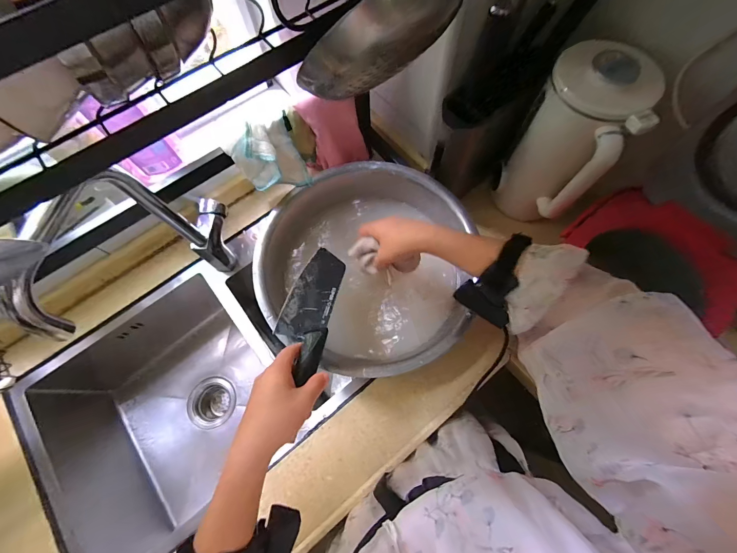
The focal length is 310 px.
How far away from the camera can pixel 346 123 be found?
56.0cm

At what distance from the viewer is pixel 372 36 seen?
18.4cm

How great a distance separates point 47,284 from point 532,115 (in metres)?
0.89

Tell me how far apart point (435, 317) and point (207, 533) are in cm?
39.8

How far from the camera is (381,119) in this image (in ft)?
2.20

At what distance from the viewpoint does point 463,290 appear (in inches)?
15.61

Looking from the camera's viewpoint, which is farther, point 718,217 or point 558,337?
point 718,217

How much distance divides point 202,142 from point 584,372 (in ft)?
2.21

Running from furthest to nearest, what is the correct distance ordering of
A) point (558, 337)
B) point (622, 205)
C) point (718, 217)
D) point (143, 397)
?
point (143, 397) > point (622, 205) > point (718, 217) > point (558, 337)

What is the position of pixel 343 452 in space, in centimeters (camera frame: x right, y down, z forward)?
(-4.1, 29.2, 51.5)

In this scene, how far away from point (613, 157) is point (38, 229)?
662 millimetres

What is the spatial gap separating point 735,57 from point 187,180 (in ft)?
2.35

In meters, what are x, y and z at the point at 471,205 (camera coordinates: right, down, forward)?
(0.212, -0.145, 0.637)

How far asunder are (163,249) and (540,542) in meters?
0.72

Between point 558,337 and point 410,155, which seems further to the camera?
point 410,155

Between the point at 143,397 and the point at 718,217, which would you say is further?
the point at 143,397

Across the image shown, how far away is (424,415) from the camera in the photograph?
52.4 centimetres

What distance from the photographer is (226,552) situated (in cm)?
26.1

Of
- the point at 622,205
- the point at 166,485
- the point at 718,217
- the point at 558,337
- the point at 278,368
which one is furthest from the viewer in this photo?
the point at 166,485

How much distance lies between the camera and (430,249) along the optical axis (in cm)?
40.7

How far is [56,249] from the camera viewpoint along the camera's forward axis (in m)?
0.41

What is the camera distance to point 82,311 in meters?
0.61

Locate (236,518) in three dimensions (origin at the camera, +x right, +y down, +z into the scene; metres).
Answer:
(-0.114, 0.209, 0.269)
